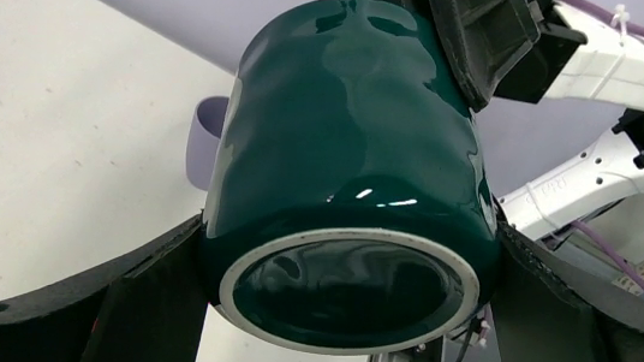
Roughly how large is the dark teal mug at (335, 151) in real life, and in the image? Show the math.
Physical size ~ 11.0 cm
Opposite edges: (313, 2), (365, 353)
Apparent size = sqrt((365 - 313)**2 + (353 - 2)**2) = 355 px
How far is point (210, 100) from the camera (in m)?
0.56
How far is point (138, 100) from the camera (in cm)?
64.0
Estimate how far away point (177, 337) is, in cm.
11.3
